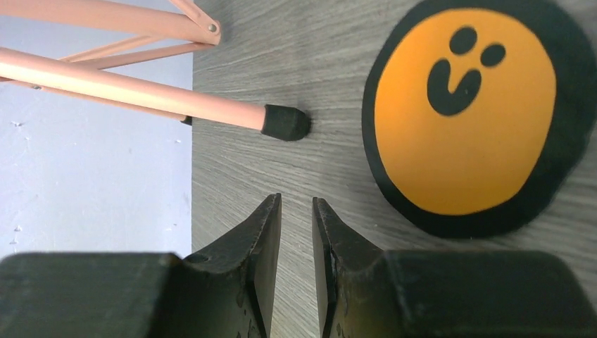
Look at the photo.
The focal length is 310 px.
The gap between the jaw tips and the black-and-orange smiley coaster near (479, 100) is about 3.5 in.
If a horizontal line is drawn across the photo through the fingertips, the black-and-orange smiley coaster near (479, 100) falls above it.
